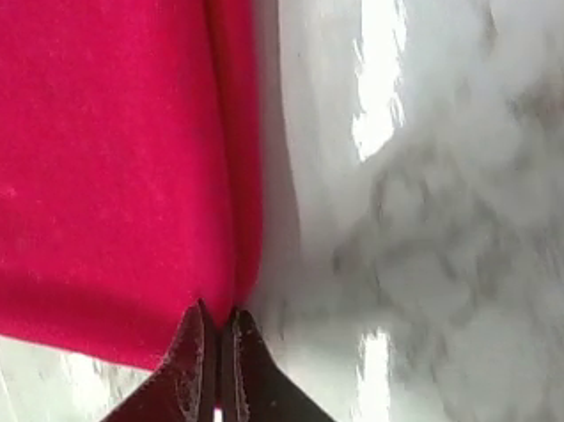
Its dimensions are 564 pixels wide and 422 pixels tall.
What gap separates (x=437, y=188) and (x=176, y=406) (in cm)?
5.7

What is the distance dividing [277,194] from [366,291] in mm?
25

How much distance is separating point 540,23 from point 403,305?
0.185 ft

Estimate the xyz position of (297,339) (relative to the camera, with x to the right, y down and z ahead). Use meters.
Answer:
(0.003, 0.028, 0.150)

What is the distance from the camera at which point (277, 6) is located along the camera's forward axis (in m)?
0.117

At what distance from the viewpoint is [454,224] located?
0.120m

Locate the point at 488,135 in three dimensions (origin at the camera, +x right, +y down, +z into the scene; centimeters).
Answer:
(3.2, -1.2, 11.0)

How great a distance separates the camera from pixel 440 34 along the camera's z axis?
10.7 centimetres

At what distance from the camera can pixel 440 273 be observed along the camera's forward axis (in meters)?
0.125

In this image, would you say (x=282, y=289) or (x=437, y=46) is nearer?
(x=437, y=46)

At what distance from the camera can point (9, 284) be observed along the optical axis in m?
0.177

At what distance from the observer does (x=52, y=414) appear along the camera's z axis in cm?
22.0

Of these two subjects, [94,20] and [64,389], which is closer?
[94,20]

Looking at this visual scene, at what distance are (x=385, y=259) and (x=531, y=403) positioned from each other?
37mm

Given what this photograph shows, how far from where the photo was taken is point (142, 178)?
0.456ft

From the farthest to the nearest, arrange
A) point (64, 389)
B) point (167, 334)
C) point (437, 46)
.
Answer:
point (64, 389), point (167, 334), point (437, 46)

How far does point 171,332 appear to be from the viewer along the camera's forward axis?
0.508 ft

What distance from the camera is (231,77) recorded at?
123 millimetres

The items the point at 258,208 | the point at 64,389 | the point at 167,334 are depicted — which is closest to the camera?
the point at 258,208

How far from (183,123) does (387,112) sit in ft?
0.119

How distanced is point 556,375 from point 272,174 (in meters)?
0.062

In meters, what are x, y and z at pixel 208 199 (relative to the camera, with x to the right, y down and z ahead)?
(-0.014, -0.002, 0.131)

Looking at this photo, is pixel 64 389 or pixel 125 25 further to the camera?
pixel 64 389
